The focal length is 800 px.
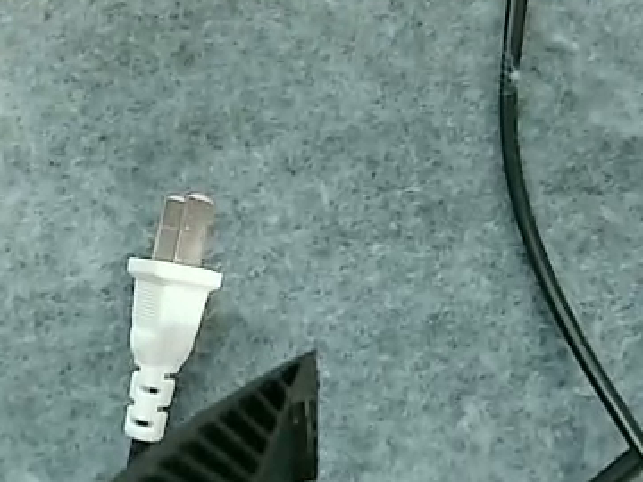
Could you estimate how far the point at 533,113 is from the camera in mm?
185

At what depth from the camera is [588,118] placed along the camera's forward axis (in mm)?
183

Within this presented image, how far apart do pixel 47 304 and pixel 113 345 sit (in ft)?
0.062

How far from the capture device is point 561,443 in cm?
16.7

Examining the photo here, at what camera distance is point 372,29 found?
195mm

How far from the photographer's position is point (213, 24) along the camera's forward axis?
0.660 ft

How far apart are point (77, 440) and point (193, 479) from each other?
0.301ft

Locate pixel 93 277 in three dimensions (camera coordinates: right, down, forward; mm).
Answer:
(-53, 9, 189)

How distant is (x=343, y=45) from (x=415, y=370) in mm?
80

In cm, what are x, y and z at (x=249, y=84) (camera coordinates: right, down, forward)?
(-1.7, -3.8, 19.6)

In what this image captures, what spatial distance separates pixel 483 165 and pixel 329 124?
0.122ft

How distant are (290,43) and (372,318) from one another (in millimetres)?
70

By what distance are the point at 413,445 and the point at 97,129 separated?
4.16 inches

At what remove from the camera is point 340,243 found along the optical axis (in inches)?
7.21

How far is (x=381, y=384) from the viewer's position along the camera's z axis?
174mm

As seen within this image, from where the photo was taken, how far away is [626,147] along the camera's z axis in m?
0.180

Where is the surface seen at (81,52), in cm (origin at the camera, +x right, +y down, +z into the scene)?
(-5.9, -4.6, 20.4)

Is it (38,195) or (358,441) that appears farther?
(38,195)

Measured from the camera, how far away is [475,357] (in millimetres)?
173

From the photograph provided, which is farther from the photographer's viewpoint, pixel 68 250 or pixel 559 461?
pixel 68 250
